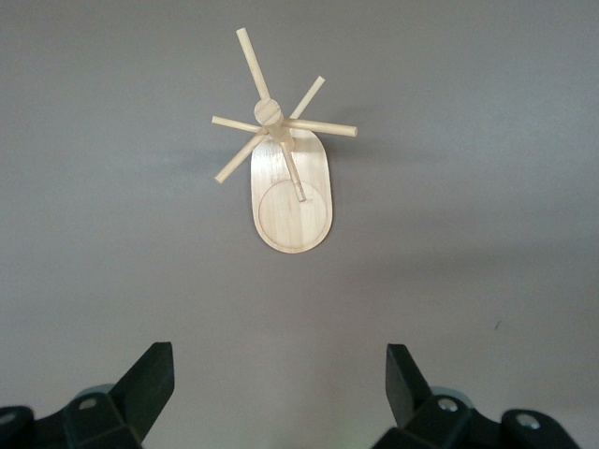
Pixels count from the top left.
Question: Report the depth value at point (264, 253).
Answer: 64.1 cm

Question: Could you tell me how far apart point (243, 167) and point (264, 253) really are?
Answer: 15.2 cm

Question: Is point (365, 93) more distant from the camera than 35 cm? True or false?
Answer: true

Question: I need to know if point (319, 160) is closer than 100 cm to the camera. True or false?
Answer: true

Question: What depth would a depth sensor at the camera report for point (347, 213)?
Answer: 63.2 cm

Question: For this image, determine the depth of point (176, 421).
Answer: 67.9 cm

